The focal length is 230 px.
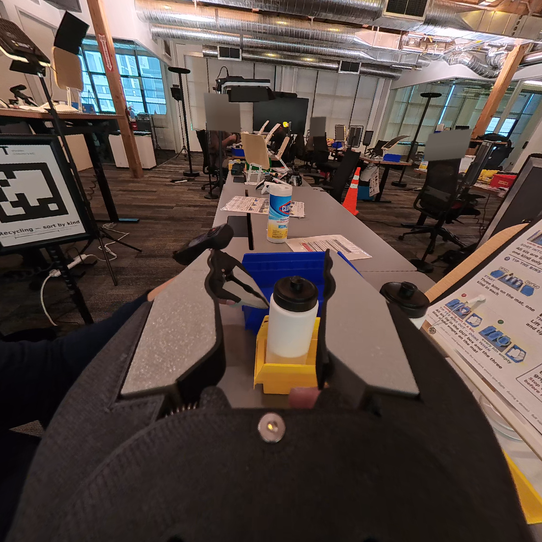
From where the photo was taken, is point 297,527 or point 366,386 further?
point 366,386

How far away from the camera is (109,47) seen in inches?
146.48

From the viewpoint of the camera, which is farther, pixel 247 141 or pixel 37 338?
pixel 247 141

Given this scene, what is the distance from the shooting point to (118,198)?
11.840ft

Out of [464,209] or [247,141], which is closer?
[247,141]

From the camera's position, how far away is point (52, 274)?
163.2 cm

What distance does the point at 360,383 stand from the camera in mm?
63

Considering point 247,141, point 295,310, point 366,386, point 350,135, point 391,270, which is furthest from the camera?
point 350,135

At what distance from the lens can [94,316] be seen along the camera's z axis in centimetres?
153.1

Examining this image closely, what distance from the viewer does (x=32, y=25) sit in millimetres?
3779

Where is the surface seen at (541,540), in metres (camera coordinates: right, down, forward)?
(0.330, 0.329, 0.277)

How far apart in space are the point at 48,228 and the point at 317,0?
470.4cm

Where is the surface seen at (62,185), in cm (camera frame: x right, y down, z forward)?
(-63.4, -25.9, 69.0)

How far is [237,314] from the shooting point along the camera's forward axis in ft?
1.862

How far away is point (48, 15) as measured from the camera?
406.5 cm

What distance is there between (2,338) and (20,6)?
5.680m

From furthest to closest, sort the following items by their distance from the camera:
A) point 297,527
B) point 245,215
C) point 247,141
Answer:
1. point 247,141
2. point 245,215
3. point 297,527

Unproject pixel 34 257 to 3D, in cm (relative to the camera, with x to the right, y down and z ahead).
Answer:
(-189.8, -10.8, 182.4)

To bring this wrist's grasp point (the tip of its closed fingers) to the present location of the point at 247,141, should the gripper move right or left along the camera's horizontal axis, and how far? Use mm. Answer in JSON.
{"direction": "left", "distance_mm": 188}

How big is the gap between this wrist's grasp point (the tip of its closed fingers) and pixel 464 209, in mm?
3200

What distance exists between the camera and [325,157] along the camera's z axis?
4.607m

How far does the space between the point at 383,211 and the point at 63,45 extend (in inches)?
165.04

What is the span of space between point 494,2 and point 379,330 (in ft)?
21.999

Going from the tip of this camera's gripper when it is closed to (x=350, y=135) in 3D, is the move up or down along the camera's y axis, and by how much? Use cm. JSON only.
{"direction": "up", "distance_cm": 232.3}

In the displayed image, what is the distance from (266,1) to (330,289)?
5038 millimetres

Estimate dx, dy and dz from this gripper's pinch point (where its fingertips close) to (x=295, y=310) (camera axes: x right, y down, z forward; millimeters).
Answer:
(34, 68, 159)

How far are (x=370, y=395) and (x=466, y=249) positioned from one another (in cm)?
323.2
